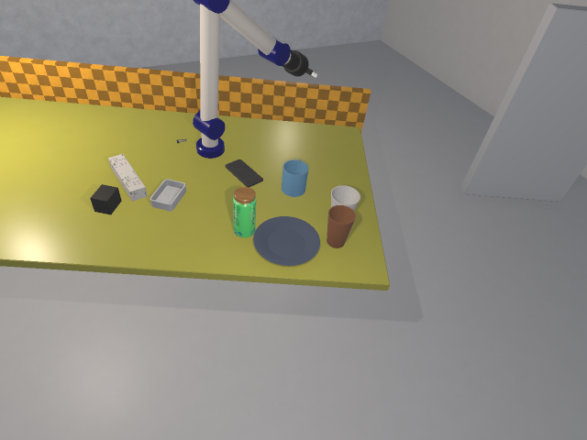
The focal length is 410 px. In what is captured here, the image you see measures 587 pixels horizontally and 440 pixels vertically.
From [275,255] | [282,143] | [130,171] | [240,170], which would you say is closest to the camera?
[275,255]

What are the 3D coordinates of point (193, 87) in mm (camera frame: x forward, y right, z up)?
(1595, -391, 515)

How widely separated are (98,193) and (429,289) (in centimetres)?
149.4

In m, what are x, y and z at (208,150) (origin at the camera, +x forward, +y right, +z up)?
(1.444, -0.299, 0.244)

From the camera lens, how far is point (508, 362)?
5.645 ft

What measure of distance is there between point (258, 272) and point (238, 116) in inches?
31.81

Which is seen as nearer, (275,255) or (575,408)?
(275,255)

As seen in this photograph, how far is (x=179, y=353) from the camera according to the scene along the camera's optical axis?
5.323 feet

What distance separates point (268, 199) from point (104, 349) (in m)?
0.914

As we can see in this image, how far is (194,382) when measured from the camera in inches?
60.85

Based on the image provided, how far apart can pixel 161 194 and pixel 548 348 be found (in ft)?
5.666

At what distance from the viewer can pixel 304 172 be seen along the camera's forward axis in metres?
1.368

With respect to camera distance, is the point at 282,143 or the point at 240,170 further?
the point at 282,143

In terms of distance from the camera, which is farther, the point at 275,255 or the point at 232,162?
the point at 232,162

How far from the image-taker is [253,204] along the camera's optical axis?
3.704ft

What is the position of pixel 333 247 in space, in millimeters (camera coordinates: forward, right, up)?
(1210, 118, -80)

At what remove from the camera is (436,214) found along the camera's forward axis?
2348mm

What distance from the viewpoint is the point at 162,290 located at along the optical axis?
1825mm

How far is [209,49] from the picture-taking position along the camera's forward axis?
4.026ft

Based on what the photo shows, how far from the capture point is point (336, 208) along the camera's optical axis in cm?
118.1

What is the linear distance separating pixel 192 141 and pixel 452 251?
143.7cm

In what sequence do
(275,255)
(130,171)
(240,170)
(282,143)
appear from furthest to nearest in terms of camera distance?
(282,143) > (240,170) > (130,171) > (275,255)

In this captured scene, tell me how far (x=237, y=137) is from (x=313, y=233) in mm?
574
